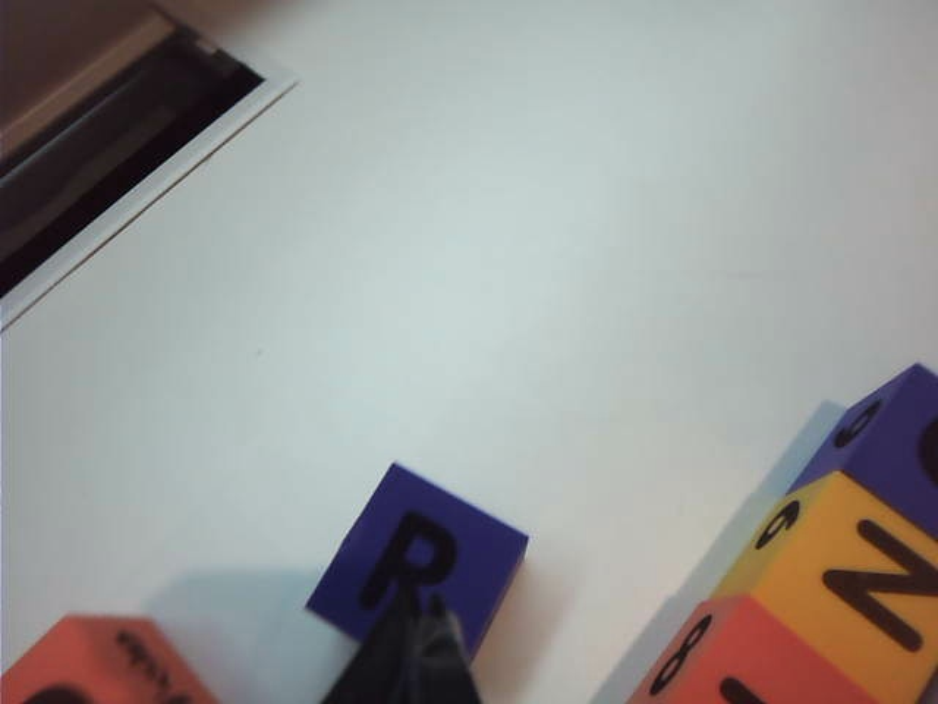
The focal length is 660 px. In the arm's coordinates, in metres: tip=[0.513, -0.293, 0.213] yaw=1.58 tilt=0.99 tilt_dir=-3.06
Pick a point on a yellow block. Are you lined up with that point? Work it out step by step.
Yellow block: at (836, 563)
Where the gripper would land, going straight down: (499, 668)
Offset right in the picture ≈ 0.103 m
Offset up in the picture ≈ 0.029 m
Picture right, in the arm's axes = (cos(yaw), sin(yaw)) = (cos(1.58), sin(1.58)) = (-0.009, 1.000)
Picture up, in the arm's axes = (-sin(yaw), cos(yaw)) = (-1.000, -0.009)
Move = offset right × picture right + offset up × picture up = 0.103 × (-0.009, 1.000) + 0.029 × (-1.000, -0.009) = (-0.030, 0.103) m
New position = tip + move = (0.513, -0.293) + (-0.030, 0.103) = (0.483, -0.190) m
Length of the move = √((-0.030)² + 0.103²) = 0.107 m
Lined up (within 0.02 m)? 0.107 ≥ 0.02, so no
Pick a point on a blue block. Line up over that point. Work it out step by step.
Blue block: at (418, 534)
Where the gripper would land, going straight down: (499, 668)
Offset right in the picture ≈ -0.022 m
Offset up in the picture ≈ 0.035 m
Picture right, in the arm's axes = (cos(yaw), sin(yaw)) = (cos(1.58), sin(1.58)) = (-0.009, 1.000)
Picture up, in the arm's axes = (-sin(yaw), cos(yaw)) = (-1.000, -0.009)
Move = offset right × picture right + offset up × picture up = -0.022 × (-0.009, 1.000) + 0.035 × (-1.000, -0.009) = (-0.035, -0.022) m
New position = tip + move = (0.513, -0.293) + (-0.035, -0.022) = (0.478, -0.315) m
Length of the move = √((-0.035)² + (-0.022)²) = 0.041 m
Lined up before the move (within 0.02 m)? 0.041 ≥ 0.02, so no
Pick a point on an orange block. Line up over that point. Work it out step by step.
Orange block: at (93, 659)
Where the gripper would land, going straight down: (499, 668)
Offset right in the picture ≈ -0.114 m
Offset up in the picture ≈ -0.002 m
Picture right, in the arm's axes = (cos(yaw), sin(yaw)) = (cos(1.58), sin(1.58)) = (-0.009, 1.000)
Picture up, in the arm's axes = (-sin(yaw), cos(yaw)) = (-1.000, -0.009)
Move = offset right × picture right + offset up × picture up = -0.114 × (-0.009, 1.000) + (-0.002) × (-1.000, -0.009) = (0.003, -0.114) m
New position = tip + move = (0.513, -0.293) + (0.003, -0.114) = (0.516, -0.407) m
Length of the move = √(0.003² + (-0.114)²) = 0.114 m
Lined up before the move (within 0.02 m)? 0.114 ≥ 0.02, so no
